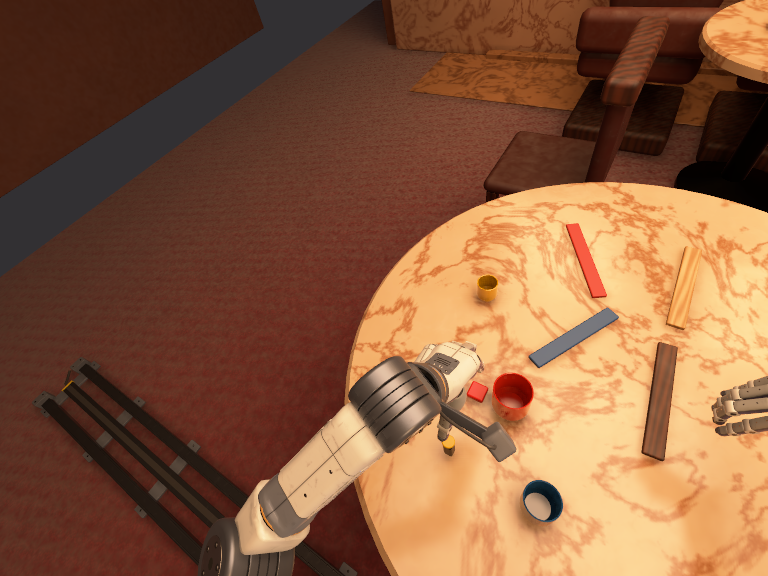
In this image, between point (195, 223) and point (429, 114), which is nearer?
point (195, 223)

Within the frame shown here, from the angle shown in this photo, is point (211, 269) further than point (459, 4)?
No

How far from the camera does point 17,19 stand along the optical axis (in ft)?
10.054

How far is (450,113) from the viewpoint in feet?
9.567

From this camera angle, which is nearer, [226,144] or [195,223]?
[195,223]

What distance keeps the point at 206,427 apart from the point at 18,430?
3.252 feet

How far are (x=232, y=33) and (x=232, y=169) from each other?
8.853 feet

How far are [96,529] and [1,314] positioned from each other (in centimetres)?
171.1

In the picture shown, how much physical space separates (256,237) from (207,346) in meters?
0.771

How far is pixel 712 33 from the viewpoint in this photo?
154.3 centimetres

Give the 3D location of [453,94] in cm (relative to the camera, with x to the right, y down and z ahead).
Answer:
(54.7, -152.2, 304.4)

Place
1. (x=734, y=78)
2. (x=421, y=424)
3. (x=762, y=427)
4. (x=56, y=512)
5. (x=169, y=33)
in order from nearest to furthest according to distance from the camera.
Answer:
(x=421, y=424) < (x=762, y=427) < (x=56, y=512) < (x=734, y=78) < (x=169, y=33)

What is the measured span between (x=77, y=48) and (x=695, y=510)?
194.31 inches

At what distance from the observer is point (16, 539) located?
1548 millimetres

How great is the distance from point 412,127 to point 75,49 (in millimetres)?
3120

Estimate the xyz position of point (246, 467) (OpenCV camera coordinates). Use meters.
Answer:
(-0.556, 0.726, 1.565)

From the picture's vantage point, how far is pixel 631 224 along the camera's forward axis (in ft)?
3.287

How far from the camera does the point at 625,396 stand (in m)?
0.749

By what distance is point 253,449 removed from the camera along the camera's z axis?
1605mm

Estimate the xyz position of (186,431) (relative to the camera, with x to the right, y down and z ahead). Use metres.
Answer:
(-0.871, 0.633, 1.706)

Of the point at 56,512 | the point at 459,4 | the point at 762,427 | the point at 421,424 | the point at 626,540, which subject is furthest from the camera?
the point at 459,4

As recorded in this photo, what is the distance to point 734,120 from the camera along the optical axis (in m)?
2.132

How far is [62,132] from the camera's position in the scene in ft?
11.588
